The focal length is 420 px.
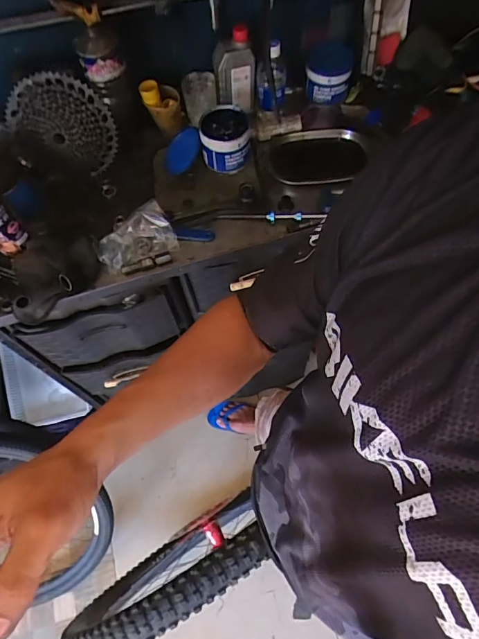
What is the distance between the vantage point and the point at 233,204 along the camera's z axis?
2.727 feet

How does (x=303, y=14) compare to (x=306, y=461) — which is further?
(x=303, y=14)

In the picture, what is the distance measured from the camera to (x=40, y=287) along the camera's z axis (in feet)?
2.382

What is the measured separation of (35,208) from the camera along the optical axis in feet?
2.728

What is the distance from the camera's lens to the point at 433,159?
0.829 ft

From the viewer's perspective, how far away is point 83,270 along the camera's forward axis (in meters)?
0.766

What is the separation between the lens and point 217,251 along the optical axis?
78.5cm

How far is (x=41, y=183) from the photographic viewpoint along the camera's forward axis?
897mm

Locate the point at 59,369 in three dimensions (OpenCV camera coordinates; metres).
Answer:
(-0.424, 0.117, 0.979)

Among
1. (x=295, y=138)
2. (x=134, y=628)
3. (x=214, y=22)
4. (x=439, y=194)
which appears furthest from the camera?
(x=295, y=138)

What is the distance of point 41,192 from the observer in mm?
885

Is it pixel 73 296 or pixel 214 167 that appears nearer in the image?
pixel 73 296

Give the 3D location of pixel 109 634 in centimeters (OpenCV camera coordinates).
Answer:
(-21.1, 51.1, 67.4)

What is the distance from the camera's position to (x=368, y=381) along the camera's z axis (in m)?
0.275

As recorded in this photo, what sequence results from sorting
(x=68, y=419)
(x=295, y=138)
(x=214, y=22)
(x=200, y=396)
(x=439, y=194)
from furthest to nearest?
(x=68, y=419) > (x=295, y=138) > (x=214, y=22) > (x=200, y=396) > (x=439, y=194)

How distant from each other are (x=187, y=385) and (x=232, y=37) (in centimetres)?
76.5

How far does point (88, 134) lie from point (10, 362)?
809 mm

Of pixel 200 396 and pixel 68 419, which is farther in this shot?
pixel 68 419

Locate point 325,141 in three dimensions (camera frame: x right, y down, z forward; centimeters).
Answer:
(19.2, -39.8, 92.7)

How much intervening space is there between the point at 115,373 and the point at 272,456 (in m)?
0.576

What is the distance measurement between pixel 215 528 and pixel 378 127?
38.63 inches

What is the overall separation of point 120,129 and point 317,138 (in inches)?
16.66

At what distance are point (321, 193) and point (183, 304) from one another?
38.6 cm
